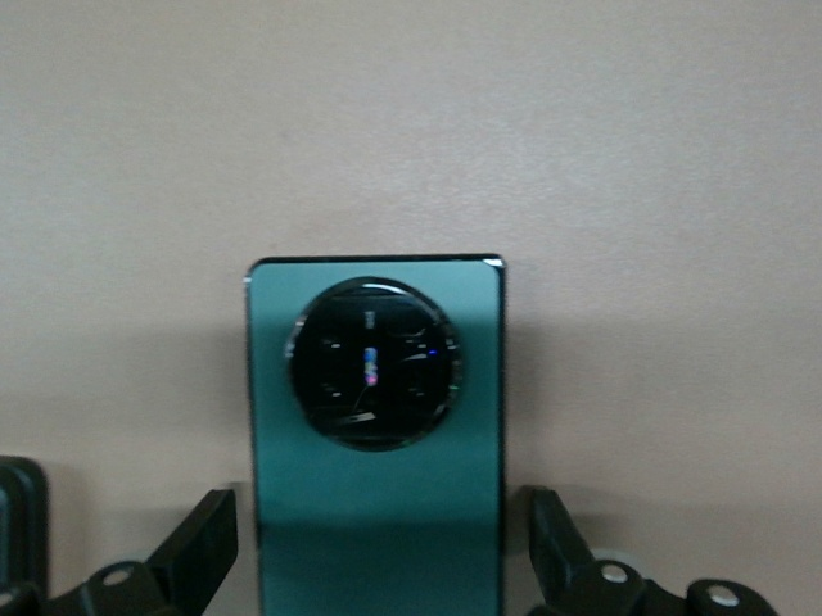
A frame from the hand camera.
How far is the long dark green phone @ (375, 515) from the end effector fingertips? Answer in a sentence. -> The separation between the fingertips and the long dark green phone @ (375, 515) measures 2.9 centimetres.
